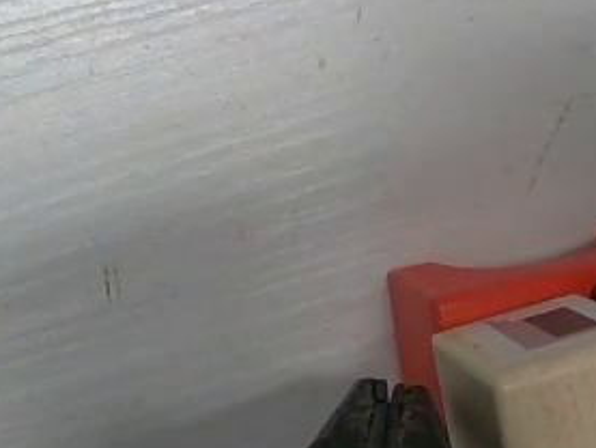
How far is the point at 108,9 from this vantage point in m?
0.159

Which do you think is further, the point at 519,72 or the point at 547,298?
the point at 519,72

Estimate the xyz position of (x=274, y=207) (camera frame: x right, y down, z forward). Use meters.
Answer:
(-0.004, -0.003, 0.169)

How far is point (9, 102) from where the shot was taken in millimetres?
158

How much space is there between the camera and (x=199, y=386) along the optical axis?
0.563 ft

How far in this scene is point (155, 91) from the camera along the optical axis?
16.3cm

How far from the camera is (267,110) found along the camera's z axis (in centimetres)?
16.7

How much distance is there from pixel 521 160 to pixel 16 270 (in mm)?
102

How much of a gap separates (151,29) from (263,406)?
7.6cm

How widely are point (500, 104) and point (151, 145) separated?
70 millimetres

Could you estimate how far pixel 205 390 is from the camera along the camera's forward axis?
0.564 feet

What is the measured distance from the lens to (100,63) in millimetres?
160

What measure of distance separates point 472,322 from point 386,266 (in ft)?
0.109

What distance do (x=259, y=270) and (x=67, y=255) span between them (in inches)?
1.39

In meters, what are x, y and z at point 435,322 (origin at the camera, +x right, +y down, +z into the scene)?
(0.024, 0.017, 0.146)

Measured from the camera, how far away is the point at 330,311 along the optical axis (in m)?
0.174

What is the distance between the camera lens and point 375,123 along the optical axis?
171 millimetres

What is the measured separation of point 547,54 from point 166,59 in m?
0.077

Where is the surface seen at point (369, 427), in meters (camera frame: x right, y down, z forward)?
(0.010, 0.028, 0.116)
